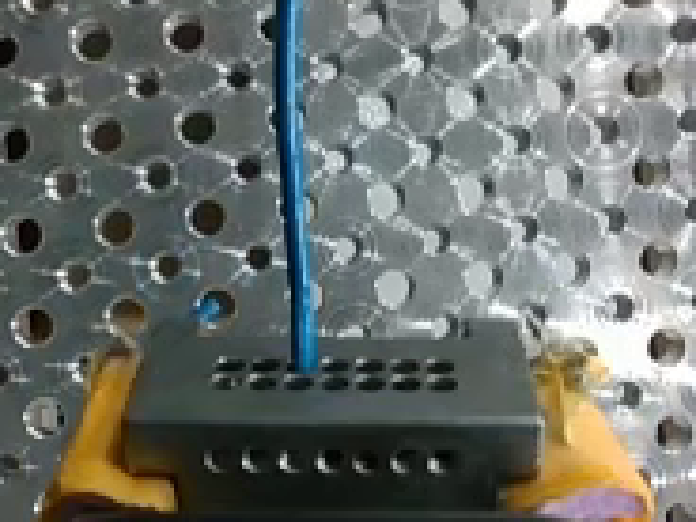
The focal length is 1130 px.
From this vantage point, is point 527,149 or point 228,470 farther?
point 527,149

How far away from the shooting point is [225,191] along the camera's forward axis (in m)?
0.25

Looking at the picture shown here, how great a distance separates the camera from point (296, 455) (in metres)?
0.12

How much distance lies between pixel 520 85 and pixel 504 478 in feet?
0.51

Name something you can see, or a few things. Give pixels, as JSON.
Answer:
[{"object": "dark connector", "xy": [330, 410]}]

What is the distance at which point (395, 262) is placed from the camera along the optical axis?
254 mm

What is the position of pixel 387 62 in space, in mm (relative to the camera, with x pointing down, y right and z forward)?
(-44, 9, 254)

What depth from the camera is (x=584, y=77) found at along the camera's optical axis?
25.8cm

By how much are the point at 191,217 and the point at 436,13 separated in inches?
2.79

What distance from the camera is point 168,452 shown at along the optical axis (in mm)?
115

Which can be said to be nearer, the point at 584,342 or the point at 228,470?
the point at 228,470

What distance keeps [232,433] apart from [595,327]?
0.16m

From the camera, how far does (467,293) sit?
0.26 m

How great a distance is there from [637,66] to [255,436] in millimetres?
175

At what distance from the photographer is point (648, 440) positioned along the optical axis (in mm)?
259

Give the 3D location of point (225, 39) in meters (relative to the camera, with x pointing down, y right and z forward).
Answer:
(-0.048, -0.027, 0.250)

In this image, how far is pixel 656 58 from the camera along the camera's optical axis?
0.26 metres

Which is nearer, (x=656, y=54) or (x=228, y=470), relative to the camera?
(x=228, y=470)
